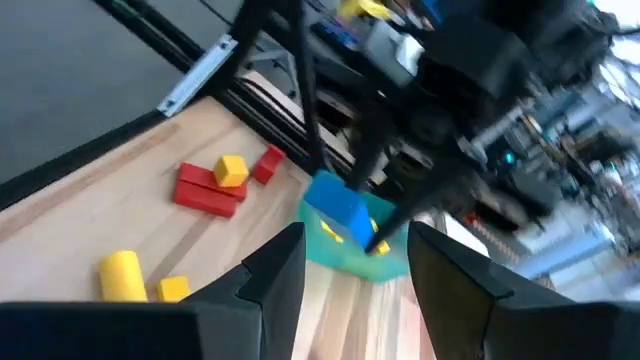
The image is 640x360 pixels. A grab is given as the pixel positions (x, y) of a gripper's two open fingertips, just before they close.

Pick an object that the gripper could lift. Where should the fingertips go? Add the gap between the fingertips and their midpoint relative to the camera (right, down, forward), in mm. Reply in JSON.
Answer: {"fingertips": [[251, 157], [278, 176]], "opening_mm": 50, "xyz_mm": [-93, -24, 509]}

